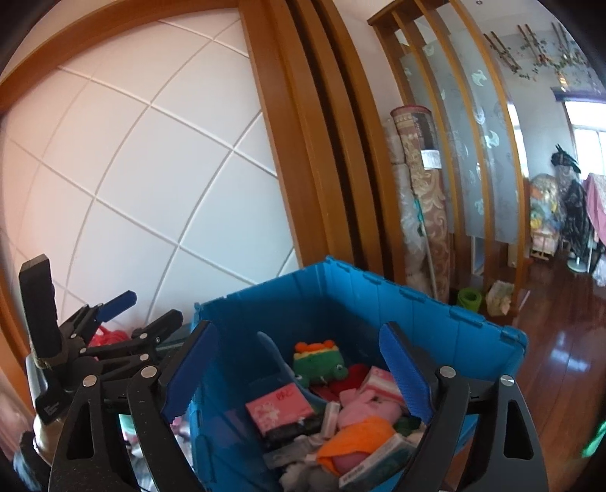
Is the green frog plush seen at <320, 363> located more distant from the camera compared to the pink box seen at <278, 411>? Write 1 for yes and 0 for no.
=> 1
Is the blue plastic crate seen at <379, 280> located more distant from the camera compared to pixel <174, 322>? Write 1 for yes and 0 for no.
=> 1
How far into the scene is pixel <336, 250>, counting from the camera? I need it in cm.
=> 88.4 centimeters
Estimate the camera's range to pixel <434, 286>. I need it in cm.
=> 105.8 centimeters
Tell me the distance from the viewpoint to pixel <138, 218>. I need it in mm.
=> 719 millimeters
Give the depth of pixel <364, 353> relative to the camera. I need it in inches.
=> 22.2 inches
